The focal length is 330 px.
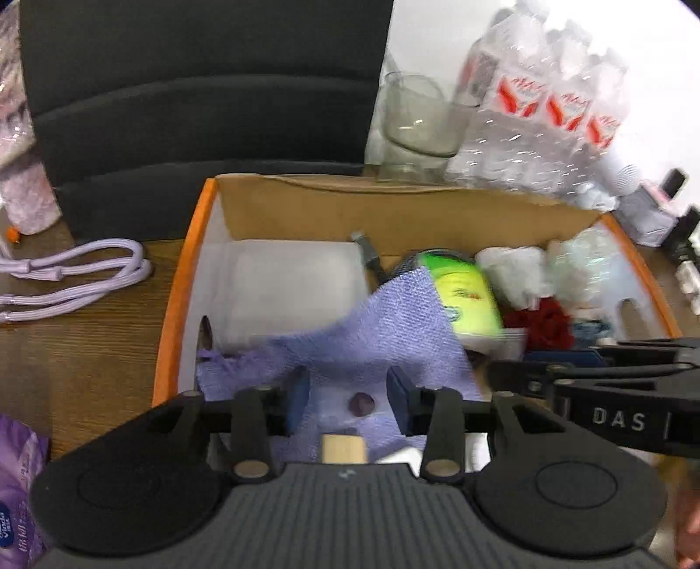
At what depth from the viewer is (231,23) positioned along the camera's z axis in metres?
0.126

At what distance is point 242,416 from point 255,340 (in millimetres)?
76

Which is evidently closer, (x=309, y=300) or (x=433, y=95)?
(x=309, y=300)

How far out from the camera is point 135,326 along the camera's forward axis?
185 millimetres

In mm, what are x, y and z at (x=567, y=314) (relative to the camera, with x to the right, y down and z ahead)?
(173, 16, 216)

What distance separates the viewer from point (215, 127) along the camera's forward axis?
17.7 centimetres

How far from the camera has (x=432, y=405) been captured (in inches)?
3.78

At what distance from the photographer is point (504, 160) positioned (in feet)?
0.964

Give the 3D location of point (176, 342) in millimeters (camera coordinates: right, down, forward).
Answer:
(-67, 19, 114)

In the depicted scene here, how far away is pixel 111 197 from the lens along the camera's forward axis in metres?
0.194

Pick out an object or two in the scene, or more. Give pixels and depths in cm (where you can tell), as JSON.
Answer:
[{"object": "green packet", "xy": [468, 293], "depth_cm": 19.9}, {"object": "orange-rimmed cardboard box", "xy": [184, 280], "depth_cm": 13.1}, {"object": "purple packet", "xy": [18, 490]}, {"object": "black bag", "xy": [197, 110], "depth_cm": 16.5}, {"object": "purple cloth", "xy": [372, 333], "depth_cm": 15.3}, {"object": "lilac cable", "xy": [79, 272]}]

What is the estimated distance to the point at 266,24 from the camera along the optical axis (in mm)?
131

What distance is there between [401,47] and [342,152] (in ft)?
0.467

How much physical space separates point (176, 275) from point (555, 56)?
36.4 cm

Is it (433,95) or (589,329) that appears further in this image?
(433,95)

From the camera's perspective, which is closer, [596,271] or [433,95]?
[596,271]

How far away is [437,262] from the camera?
216 millimetres

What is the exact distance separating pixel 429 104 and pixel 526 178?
151 millimetres
